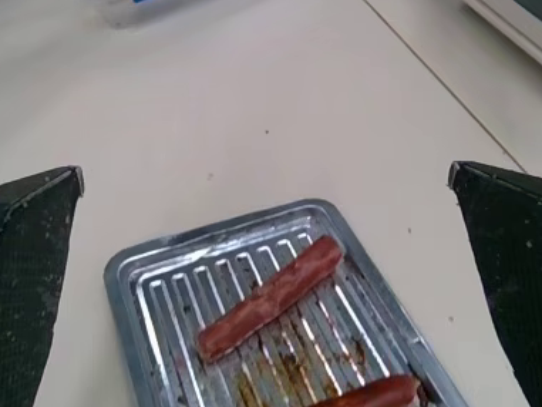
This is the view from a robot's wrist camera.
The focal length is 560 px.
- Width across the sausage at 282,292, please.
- 0.017 m
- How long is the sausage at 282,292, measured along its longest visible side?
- 0.088 m
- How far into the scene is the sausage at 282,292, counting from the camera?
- 0.275 m
